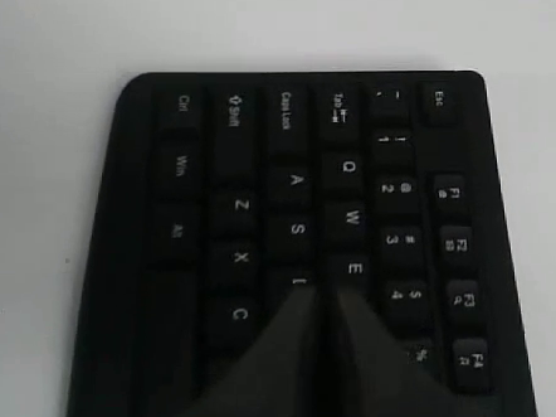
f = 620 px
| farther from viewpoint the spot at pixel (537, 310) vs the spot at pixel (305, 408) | The spot at pixel (537, 310). |
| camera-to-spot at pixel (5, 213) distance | 24 cm. |
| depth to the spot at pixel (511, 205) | 24 cm. |
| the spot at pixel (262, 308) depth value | 21 cm. |
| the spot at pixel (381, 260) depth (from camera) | 21 cm. |
